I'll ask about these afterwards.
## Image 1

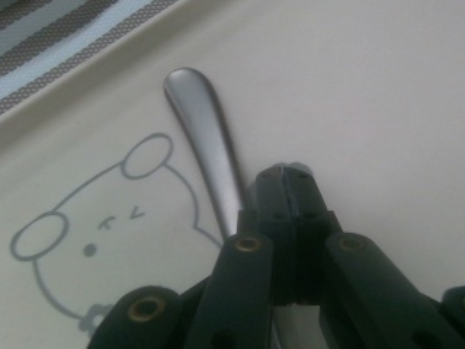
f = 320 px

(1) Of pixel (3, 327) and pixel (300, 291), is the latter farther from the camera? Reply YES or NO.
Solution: NO
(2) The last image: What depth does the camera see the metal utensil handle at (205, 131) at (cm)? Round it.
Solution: It's 12cm away.
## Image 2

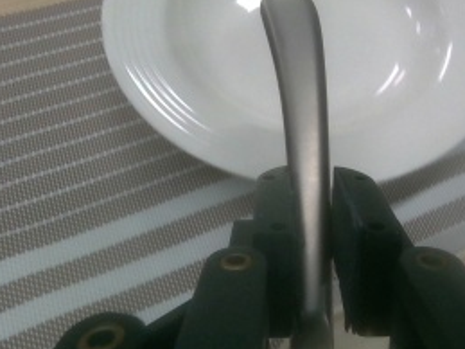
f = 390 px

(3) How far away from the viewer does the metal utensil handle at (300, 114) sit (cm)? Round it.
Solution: Depth: 10cm.
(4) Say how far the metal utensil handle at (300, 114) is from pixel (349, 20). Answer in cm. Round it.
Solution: roughly 16cm
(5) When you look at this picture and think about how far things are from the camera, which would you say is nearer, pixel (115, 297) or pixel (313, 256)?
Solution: Pixel (313, 256) is the nearer one.
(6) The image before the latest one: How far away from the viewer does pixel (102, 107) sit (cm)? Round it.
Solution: Somewhere near 13cm.
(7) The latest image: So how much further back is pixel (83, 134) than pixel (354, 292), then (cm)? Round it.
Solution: Estimated 14cm.
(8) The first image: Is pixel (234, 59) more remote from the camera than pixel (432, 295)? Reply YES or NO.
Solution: YES
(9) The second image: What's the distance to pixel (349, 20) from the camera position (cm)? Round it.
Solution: It's about 23cm away.
